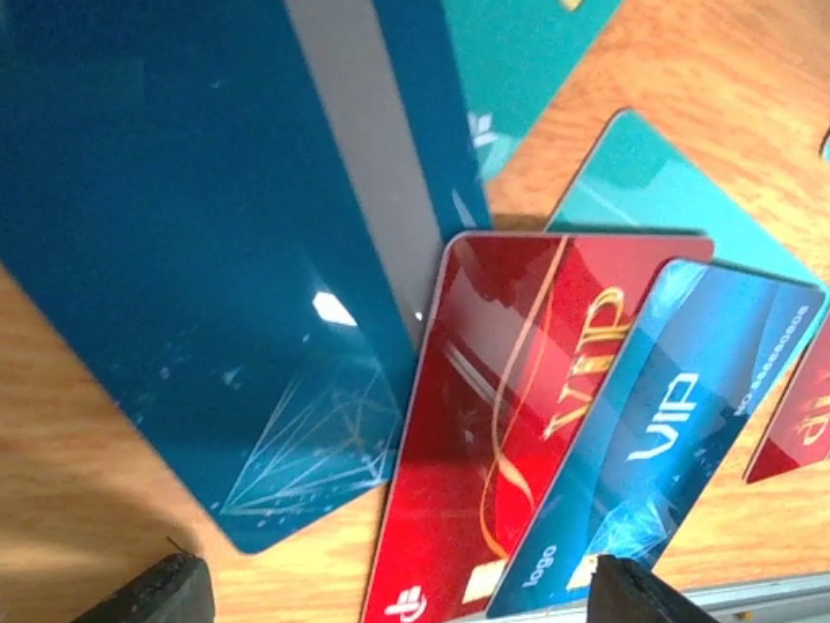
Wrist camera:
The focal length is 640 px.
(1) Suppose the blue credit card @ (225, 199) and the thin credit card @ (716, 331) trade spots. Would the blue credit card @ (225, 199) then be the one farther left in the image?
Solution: no
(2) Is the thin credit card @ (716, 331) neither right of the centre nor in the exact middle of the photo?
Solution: no
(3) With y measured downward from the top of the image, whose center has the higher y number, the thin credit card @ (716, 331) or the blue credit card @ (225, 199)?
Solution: the thin credit card
